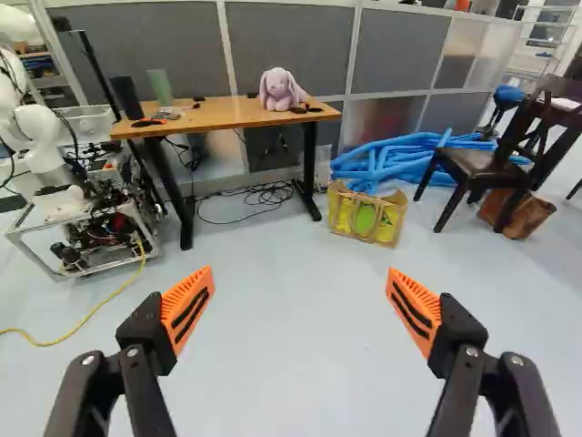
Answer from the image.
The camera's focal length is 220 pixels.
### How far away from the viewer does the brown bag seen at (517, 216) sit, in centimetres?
About 140.6 cm.

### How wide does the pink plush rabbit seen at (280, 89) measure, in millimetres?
About 211 mm.

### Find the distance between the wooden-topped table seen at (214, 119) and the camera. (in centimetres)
About 103.6 cm.

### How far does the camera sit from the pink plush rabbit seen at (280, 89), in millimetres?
About 1094 mm.

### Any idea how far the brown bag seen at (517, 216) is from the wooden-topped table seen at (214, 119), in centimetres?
About 193.1 cm.

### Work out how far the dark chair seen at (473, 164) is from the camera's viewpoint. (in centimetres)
About 131.4 cm.

